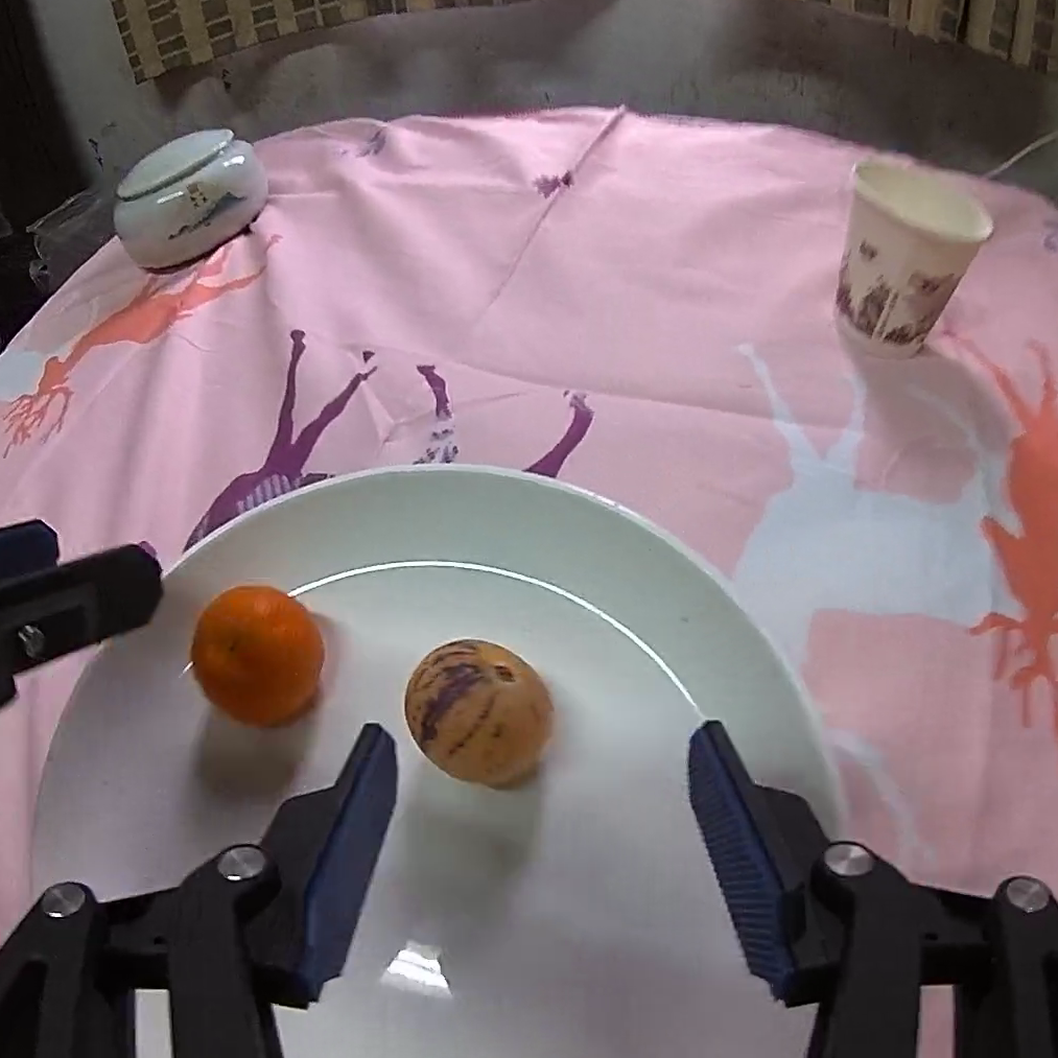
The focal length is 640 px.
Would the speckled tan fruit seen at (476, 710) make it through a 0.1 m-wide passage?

Yes

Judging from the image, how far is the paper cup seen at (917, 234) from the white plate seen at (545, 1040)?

32.4 cm

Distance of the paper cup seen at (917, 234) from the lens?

21.2 cm

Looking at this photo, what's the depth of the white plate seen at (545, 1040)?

14.5 cm

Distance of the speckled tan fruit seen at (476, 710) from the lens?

16.2 cm

